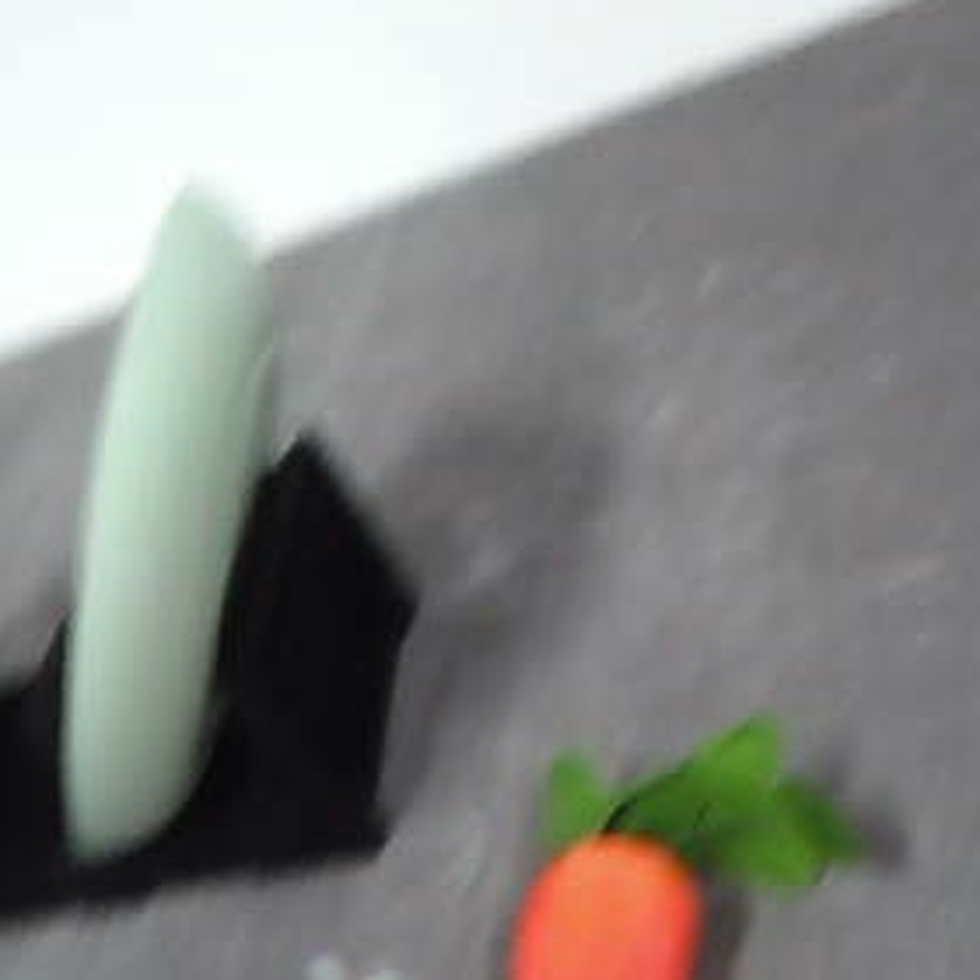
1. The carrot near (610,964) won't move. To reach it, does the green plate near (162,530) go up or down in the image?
down
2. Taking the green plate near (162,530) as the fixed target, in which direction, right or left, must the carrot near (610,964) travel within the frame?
left
